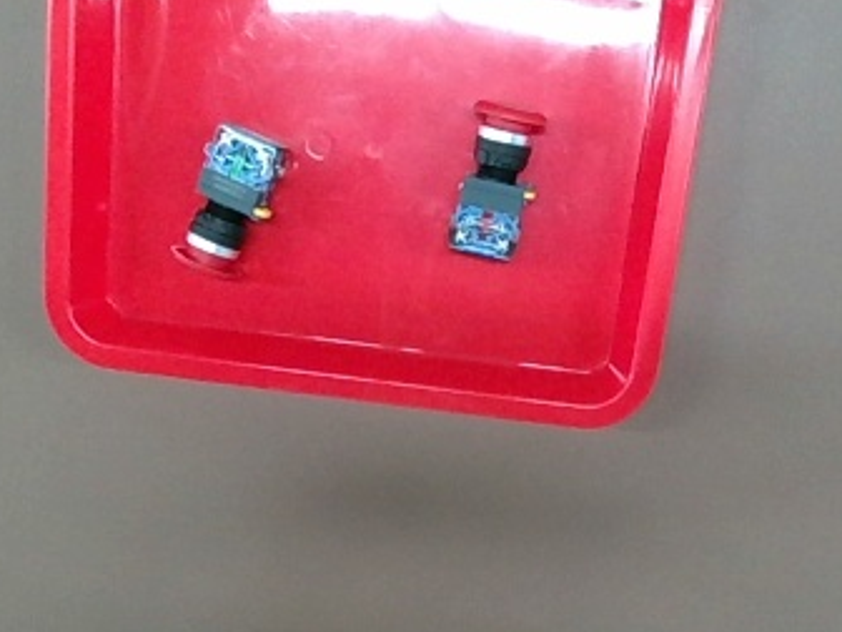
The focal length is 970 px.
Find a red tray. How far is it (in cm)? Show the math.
Position in the image: (339, 11)
Opposite edges: (50, 96), (689, 176)
Span in pixels = √((689 - 50)² + (176 - 96)²) = 644 px
Real span ≈ 33.1 cm
Distance from the camera = focal length × real span / span in pixels = 970 × 33.1 / 644 = 49.9 cm
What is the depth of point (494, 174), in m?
0.500
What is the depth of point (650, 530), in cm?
57.5
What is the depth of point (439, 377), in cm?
53.8
